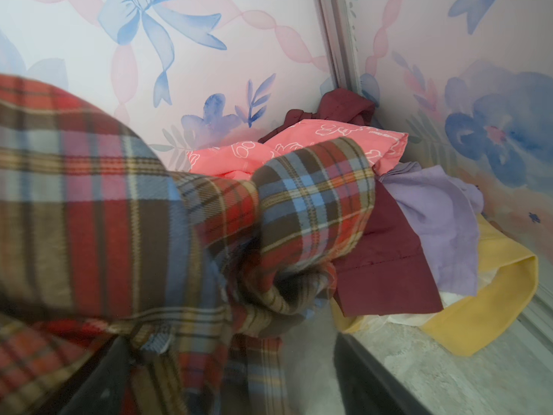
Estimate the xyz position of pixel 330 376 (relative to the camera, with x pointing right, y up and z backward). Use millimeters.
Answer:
(67, -209, -356)

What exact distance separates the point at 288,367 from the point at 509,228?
0.332 metres

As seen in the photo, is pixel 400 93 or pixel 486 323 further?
pixel 400 93

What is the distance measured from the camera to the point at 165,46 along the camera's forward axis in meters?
0.376

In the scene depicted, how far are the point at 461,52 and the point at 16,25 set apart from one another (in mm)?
548

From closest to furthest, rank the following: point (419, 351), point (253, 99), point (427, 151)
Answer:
point (419, 351)
point (427, 151)
point (253, 99)

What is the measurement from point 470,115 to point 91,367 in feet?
1.327

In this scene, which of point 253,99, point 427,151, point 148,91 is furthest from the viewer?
point 253,99

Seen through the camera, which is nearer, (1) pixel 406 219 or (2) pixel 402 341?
(1) pixel 406 219

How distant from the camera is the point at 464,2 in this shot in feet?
0.873

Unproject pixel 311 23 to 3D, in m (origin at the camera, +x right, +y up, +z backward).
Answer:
(0.055, 0.296, -0.446)

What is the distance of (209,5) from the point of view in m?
0.368

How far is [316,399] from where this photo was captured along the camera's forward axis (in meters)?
0.347

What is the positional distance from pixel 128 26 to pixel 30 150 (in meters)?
0.396

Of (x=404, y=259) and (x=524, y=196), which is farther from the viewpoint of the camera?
(x=524, y=196)

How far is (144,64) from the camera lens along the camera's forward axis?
0.378 meters

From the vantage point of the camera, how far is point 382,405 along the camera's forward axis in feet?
0.241

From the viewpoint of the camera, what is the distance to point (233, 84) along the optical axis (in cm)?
45.7

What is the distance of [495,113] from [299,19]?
306 millimetres

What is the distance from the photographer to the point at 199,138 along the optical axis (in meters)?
0.495

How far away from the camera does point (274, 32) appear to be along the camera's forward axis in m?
0.431

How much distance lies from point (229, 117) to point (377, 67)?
0.262 metres

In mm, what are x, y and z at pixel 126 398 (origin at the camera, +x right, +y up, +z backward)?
(-51, -61, -79)
